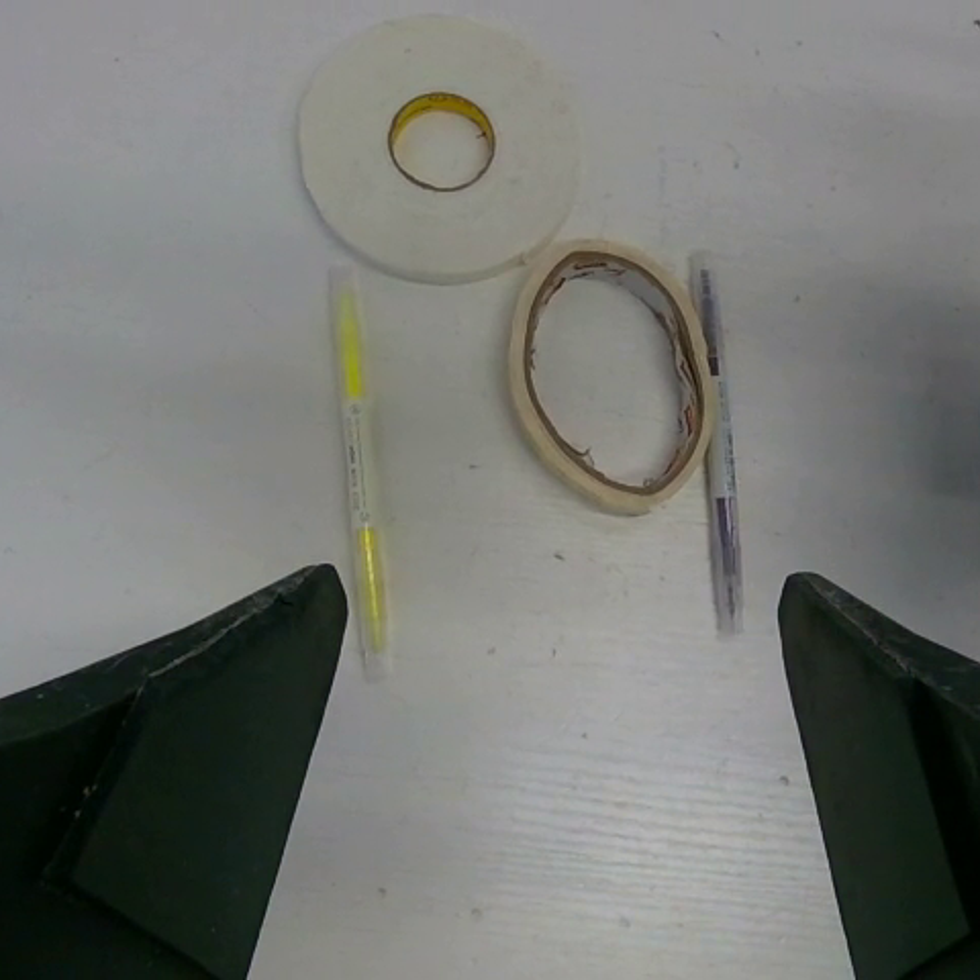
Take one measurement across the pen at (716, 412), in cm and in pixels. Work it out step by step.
Actual size ≈ 15.4 cm
Opposite edges: (705, 253), (732, 634)
Size in pixels = √((732 − 705)² + (634 − 253)²) = 382 px
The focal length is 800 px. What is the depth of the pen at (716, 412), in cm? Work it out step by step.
Depth = focal length × actual size / size in pixels = 800 × 15.4 / 382 = 32.3 cm
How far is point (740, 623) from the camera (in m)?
0.311
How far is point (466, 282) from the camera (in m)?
0.312
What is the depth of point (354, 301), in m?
0.306
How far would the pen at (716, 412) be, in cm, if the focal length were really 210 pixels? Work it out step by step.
Depth = focal length × actual size / size in pixels = 210 × 15.4 / 382 = 8.5 cm
